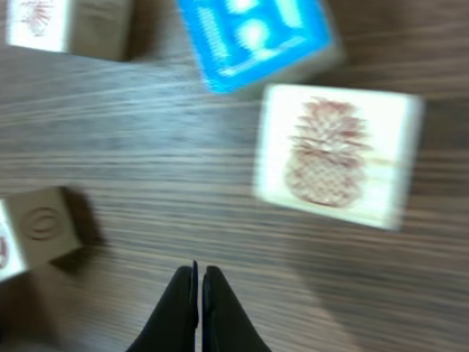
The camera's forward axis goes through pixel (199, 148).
**Question:** How is the red-brown drawing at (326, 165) positioned relative to the camera? Give its x, y, z in cm, where the axes are x right, y down, z forward.
**Answer:** (2.9, 0.4, 8.2)

